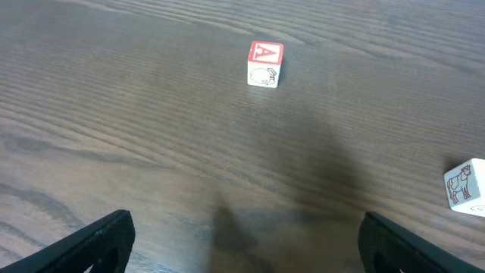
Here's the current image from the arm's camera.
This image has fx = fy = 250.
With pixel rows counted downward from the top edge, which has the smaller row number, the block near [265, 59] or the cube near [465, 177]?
the block
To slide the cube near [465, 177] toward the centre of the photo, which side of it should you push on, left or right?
right
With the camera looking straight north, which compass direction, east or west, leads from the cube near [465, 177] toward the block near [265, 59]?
west
